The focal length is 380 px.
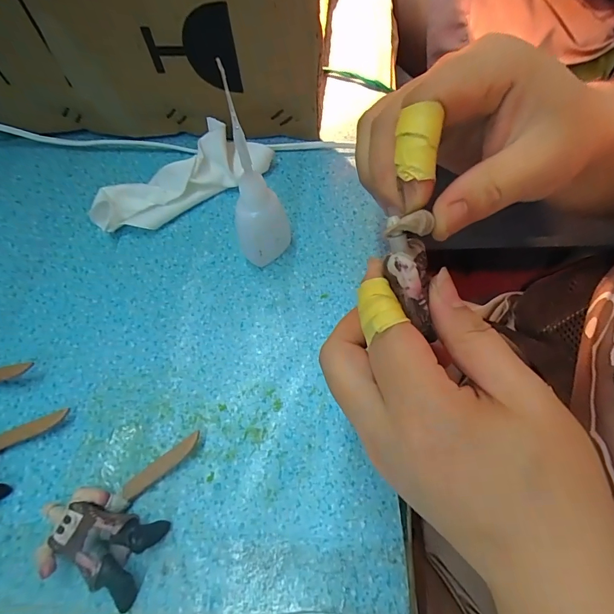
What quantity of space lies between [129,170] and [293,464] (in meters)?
0.26

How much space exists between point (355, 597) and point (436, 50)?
773 mm

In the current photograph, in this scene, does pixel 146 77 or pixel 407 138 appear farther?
pixel 146 77

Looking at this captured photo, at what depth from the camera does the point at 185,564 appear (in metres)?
0.18

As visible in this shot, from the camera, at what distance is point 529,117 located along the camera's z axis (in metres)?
0.15

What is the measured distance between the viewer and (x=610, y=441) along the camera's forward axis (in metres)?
0.18

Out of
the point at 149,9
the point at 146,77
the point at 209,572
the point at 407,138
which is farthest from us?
the point at 146,77

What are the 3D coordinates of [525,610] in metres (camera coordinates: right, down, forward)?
(0.073, 0.102, 0.128)

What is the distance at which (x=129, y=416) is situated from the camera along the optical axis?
0.21 meters

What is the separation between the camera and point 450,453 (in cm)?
12.0

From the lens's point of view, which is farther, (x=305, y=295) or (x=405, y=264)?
(x=305, y=295)

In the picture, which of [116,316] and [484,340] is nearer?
[484,340]

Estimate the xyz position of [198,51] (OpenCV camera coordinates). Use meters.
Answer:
(-0.069, -0.163, 0.243)

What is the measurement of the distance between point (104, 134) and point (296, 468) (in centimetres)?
30.0

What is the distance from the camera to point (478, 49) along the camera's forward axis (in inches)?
5.63

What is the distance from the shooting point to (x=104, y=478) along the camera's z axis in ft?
0.65

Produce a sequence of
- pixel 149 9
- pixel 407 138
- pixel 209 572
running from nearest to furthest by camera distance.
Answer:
pixel 407 138
pixel 209 572
pixel 149 9

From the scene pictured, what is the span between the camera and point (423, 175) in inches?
5.64

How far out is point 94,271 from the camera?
26.0cm

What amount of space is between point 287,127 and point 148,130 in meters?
0.11

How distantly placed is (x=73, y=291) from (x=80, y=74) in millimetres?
153

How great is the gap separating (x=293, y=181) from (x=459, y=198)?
0.17 m

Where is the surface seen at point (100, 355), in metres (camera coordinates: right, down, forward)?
(-0.125, 0.030, 0.231)
